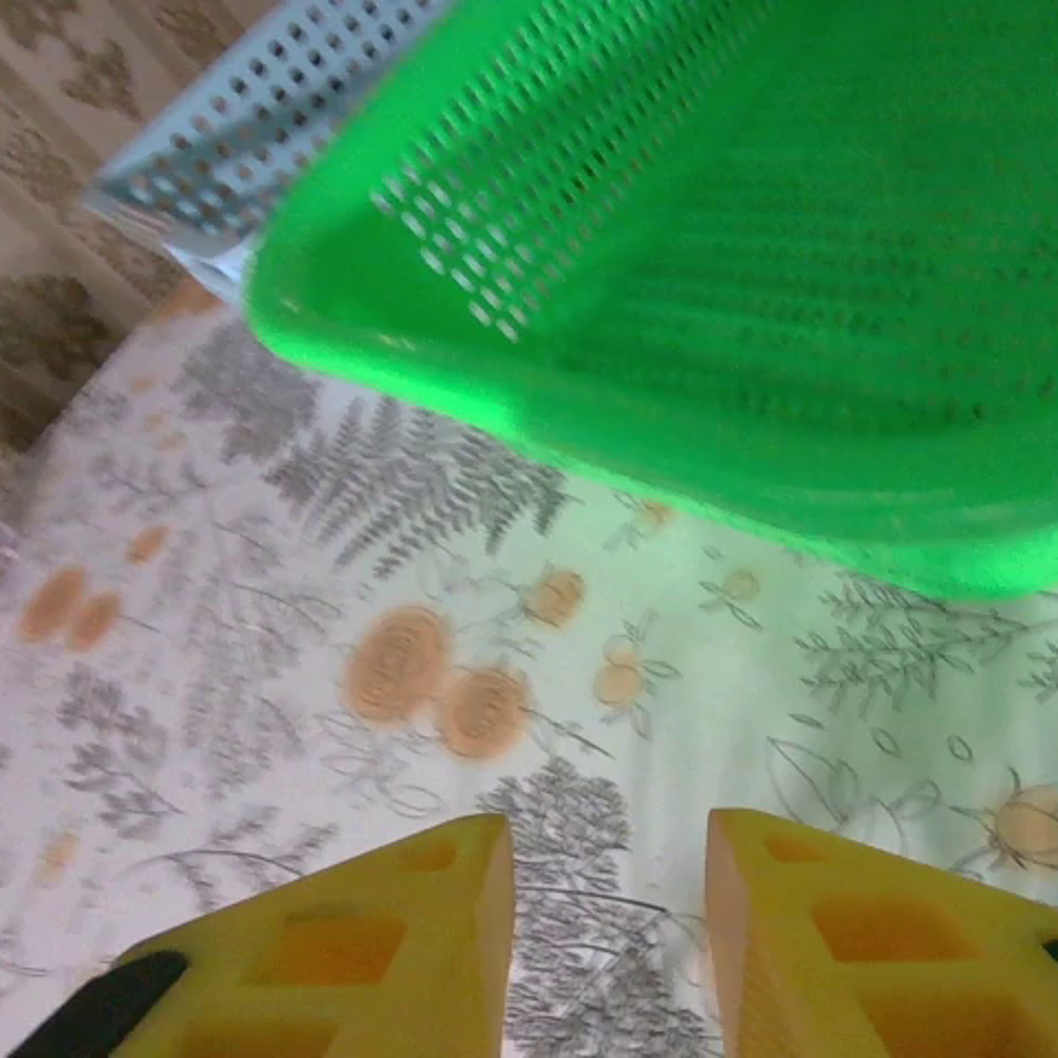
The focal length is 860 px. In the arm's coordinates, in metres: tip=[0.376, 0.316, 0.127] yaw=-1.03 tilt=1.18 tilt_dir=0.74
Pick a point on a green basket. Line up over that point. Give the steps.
Green basket: at (889, 285)
Going straight down, the gripper lands at: (841, 1022)
Gap right in the image ≈ 0.056 m
Gap up in the image ≈ 0.192 m
Image right, in the arm's axes = (cos(yaw), sin(yaw)) = (cos(-1.03), sin(-1.03)) = (0.515, -0.857)
Image up, in the arm's axes = (-sin(yaw), cos(yaw)) = (0.857, 0.515)
Move = gap right × image right + gap up × image up = 0.056 × (0.515, -0.857) + 0.192 × (0.857, 0.515) = (0.193, 0.051) m
Goal = tip + move = (0.376, 0.316) + (0.193, 0.051) = (0.569, 0.367) m
Length of the move = √(0.193² + 0.051²) = 0.200 m
Lined up before moving (within 0.02 m)? 0.200 ≥ 0.02, so no
